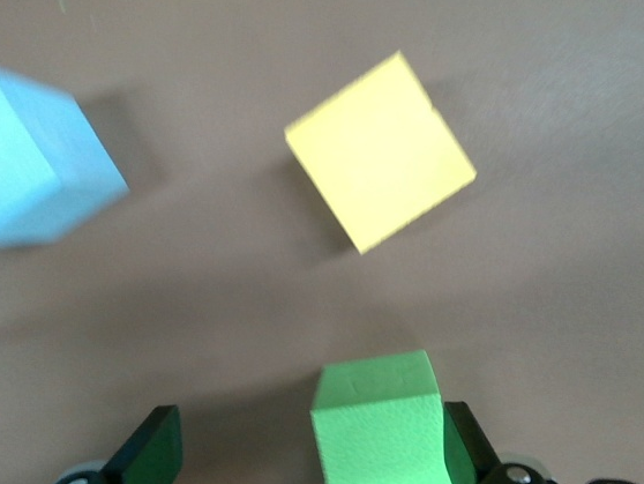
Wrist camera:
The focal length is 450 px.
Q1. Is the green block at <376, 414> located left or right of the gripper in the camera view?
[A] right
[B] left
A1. A

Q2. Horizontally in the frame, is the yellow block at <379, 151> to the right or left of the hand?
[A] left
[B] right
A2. B

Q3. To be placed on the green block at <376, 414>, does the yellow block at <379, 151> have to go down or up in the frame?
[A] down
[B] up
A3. A

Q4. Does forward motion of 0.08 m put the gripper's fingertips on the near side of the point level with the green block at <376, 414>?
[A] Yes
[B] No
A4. B

